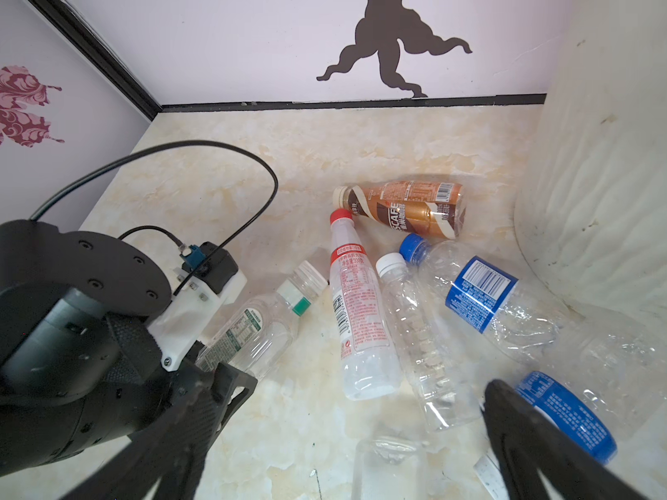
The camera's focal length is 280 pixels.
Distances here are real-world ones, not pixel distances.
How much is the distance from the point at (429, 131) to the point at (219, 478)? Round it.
48 cm.
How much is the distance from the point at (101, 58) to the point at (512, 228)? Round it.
82 cm.
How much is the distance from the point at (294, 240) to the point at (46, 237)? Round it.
27 cm.
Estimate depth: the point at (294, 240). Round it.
40 cm.
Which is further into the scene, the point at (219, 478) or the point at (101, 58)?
The point at (101, 58).
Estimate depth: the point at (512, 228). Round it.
31 cm.
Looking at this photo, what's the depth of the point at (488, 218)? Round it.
33 cm.
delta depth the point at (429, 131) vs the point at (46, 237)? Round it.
26 cm.
